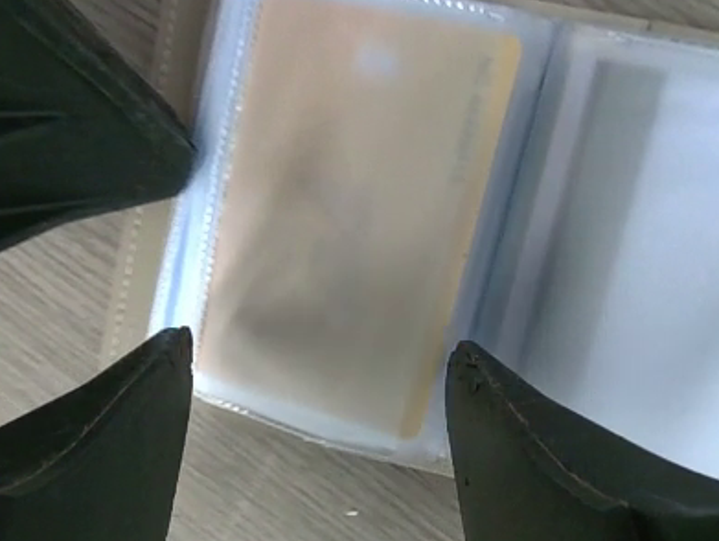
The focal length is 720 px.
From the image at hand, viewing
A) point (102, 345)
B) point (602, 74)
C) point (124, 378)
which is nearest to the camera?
point (124, 378)

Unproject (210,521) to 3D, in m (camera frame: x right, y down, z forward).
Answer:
(-0.038, 0.063, 0.180)

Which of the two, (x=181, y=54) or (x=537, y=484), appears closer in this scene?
(x=537, y=484)

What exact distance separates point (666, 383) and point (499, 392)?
0.060 meters

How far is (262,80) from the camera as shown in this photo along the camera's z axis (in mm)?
151

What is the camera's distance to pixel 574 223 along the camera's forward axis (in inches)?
5.98

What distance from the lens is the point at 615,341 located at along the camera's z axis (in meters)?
0.153

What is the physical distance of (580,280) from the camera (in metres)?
0.153

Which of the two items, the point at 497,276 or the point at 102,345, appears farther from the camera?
the point at 102,345

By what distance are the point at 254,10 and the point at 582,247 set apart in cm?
8.5

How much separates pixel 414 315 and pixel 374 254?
1.6 centimetres

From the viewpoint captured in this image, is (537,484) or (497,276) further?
(497,276)

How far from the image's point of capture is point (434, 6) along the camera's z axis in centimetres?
14.4

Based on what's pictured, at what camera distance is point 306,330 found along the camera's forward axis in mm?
160

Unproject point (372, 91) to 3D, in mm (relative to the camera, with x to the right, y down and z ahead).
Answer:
(3, -37, 147)

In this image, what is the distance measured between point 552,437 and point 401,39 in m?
0.086

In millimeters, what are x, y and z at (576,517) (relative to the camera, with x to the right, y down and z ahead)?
(22, 25, 73)

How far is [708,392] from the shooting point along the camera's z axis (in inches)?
5.95

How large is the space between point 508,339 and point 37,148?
102mm

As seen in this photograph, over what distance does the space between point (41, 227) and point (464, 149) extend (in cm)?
8.4

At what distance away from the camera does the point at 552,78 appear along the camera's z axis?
0.148 metres

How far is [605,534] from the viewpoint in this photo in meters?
0.065

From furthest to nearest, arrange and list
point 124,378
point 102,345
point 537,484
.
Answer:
point 102,345 → point 124,378 → point 537,484
